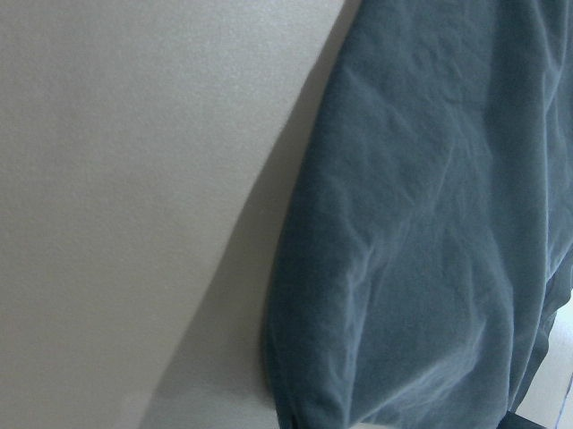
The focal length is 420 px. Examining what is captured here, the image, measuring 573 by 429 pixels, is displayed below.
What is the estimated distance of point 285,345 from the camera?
0.151 metres

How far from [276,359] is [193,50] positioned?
4.33 inches

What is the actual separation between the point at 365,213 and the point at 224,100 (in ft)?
0.234

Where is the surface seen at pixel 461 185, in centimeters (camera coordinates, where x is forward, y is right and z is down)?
(22.2, 9.3, -1.7)

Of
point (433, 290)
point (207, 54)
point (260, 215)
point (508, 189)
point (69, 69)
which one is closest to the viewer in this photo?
point (69, 69)

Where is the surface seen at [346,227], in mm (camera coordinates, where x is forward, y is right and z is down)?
(159, 23, 4)

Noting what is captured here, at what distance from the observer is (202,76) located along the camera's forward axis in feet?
0.411

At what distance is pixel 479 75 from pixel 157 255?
190 millimetres

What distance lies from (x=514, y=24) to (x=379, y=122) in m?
0.120

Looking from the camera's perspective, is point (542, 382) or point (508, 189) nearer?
point (508, 189)

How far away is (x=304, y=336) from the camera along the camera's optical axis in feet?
0.488

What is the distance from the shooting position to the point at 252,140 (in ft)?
0.463

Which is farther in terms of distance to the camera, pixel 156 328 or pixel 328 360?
pixel 328 360

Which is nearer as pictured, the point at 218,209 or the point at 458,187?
the point at 218,209

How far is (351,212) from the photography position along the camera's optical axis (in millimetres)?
162

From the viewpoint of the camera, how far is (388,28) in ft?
0.556

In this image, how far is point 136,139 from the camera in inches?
4.56

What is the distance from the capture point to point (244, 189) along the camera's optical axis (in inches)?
5.62

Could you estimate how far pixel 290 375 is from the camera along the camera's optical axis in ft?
0.494

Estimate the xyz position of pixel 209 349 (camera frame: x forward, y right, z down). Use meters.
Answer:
(0.145, -0.027, 0.046)

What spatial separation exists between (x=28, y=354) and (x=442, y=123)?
0.188 metres

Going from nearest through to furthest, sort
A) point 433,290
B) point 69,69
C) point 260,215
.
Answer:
1. point 69,69
2. point 260,215
3. point 433,290

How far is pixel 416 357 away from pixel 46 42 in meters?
0.189
